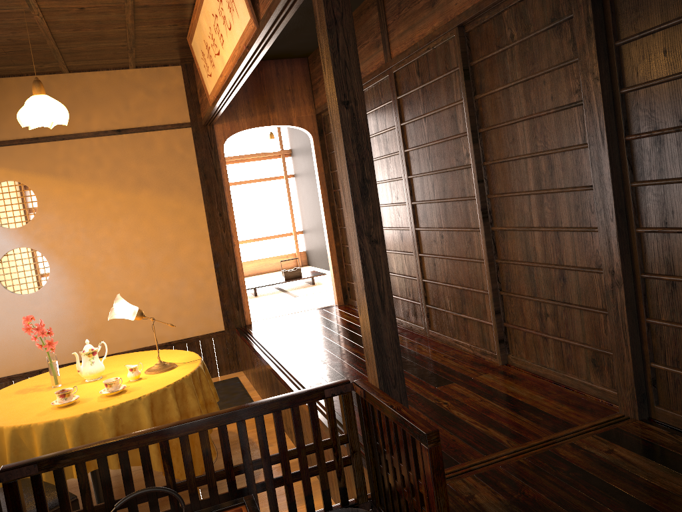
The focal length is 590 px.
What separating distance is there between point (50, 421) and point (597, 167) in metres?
2.84

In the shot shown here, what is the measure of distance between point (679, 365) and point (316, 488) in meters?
1.95

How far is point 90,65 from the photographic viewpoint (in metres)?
5.24

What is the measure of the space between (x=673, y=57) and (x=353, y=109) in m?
1.21

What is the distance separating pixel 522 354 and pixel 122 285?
12.3 ft

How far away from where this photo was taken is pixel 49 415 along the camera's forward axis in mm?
3023

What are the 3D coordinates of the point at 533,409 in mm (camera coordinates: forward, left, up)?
(2826, -923, -813)

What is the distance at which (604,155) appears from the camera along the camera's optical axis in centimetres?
248

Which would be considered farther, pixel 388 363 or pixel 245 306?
pixel 245 306

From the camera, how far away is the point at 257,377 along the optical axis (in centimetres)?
499

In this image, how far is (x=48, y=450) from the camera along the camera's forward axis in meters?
2.91

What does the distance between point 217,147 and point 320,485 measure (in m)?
4.27

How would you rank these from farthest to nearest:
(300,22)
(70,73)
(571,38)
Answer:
(70,73), (300,22), (571,38)

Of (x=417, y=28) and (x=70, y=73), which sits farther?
(x=70, y=73)

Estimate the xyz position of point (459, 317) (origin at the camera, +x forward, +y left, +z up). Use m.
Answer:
(3.96, -0.79, -0.53)

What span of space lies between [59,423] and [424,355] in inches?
87.4

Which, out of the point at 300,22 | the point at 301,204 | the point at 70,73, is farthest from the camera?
the point at 301,204

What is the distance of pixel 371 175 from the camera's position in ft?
6.96

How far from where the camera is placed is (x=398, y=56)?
4110mm

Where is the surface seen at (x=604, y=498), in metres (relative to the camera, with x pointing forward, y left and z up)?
(2.00, -0.89, -0.88)

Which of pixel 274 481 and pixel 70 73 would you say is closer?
pixel 274 481

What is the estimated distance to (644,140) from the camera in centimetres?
237

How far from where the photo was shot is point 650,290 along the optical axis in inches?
97.0
